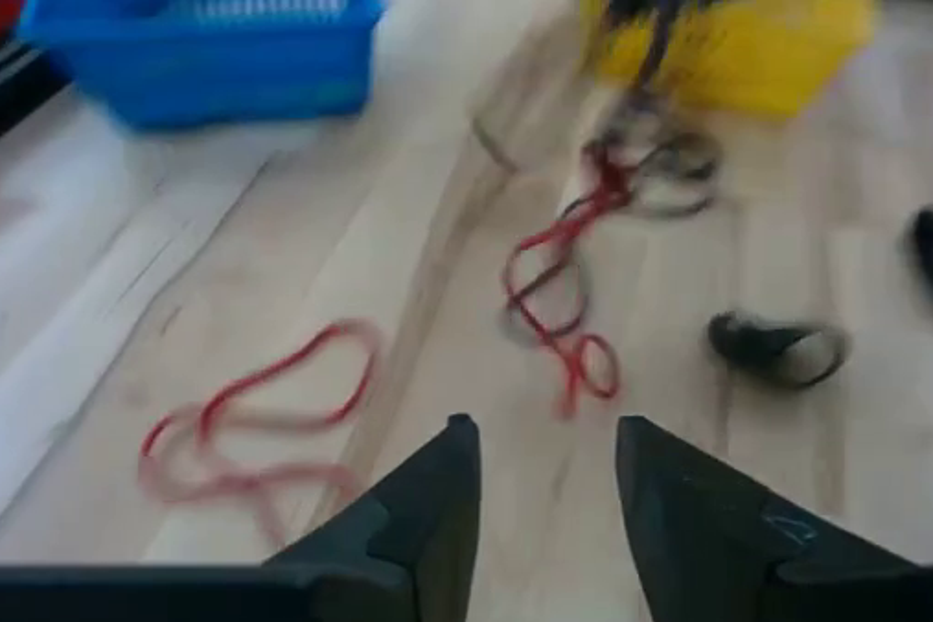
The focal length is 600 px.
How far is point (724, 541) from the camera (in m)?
0.07
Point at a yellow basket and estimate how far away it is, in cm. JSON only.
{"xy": [759, 52], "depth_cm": 30.7}
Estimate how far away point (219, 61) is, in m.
0.27
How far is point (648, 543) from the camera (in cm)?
8.8
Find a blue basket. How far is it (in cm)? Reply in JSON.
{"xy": [186, 63], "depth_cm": 26.9}
